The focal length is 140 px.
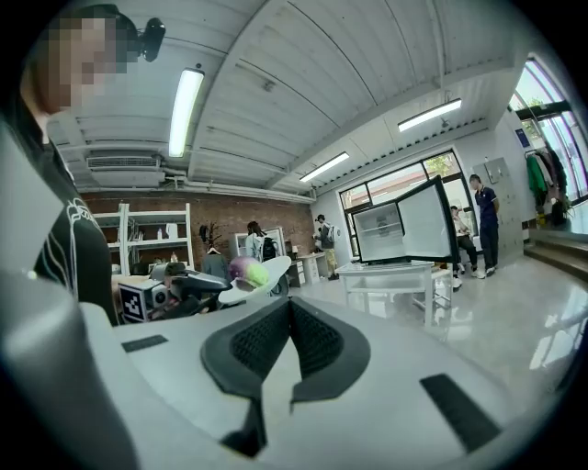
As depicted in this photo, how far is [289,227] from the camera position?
430.3 cm

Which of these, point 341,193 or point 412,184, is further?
point 341,193

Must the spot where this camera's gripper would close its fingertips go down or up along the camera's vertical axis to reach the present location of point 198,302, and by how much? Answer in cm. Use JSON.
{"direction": "down", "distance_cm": 7.8}

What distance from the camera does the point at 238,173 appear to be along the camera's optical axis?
120.35 inches

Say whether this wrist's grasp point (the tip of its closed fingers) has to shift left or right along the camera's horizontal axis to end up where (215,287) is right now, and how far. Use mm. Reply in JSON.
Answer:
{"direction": "left", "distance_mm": 129}

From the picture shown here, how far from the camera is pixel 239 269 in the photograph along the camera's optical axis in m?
0.21

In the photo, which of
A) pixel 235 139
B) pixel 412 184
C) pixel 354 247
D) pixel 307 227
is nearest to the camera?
pixel 235 139

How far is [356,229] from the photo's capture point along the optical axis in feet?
3.94

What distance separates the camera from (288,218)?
14.268 feet

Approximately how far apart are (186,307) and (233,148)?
9.045 feet

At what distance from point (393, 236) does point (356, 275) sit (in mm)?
521

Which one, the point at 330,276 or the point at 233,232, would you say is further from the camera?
the point at 330,276

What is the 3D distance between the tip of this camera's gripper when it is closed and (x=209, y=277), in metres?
0.19

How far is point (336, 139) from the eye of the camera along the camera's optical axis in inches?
84.47

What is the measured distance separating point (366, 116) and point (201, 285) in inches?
110.54

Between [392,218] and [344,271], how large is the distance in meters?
0.67

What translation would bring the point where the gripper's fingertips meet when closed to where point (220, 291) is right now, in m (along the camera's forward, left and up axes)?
(0.110, 0.121, -0.052)

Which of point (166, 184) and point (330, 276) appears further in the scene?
point (330, 276)

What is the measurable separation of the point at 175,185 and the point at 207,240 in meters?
1.28

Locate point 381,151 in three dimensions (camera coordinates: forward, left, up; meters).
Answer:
(2.893, -2.249, 2.036)

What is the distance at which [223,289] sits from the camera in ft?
0.72

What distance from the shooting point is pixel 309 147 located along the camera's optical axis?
257.4 centimetres

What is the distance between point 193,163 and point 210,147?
0.42 m

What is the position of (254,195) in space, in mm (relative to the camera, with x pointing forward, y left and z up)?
(3425, 976, 921)

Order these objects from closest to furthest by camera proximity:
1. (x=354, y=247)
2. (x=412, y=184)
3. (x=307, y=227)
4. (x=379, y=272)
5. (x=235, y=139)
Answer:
(x=379, y=272), (x=235, y=139), (x=412, y=184), (x=354, y=247), (x=307, y=227)

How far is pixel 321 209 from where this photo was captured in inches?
193.94

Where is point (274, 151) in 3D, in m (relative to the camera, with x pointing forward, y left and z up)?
(2.522, 0.375, 1.611)
